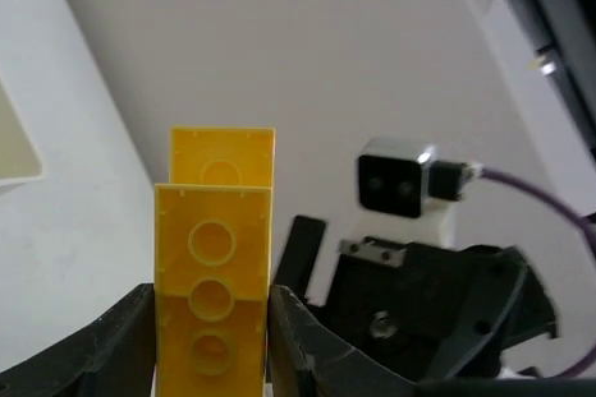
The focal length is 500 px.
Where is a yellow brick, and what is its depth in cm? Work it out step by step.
Pixel: (209, 156)
Endpoints: (170, 155), (272, 157)
Size in pixels = sqrt((272 - 170)**2 + (157 - 155)**2) = 102 px
Physical size ~ 3.0 cm
Depth = focal length * physical size / size in pixels = 500 * 3.0 / 102 = 14.7 cm
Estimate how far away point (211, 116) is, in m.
0.805
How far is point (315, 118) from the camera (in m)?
0.768
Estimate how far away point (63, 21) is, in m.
0.741
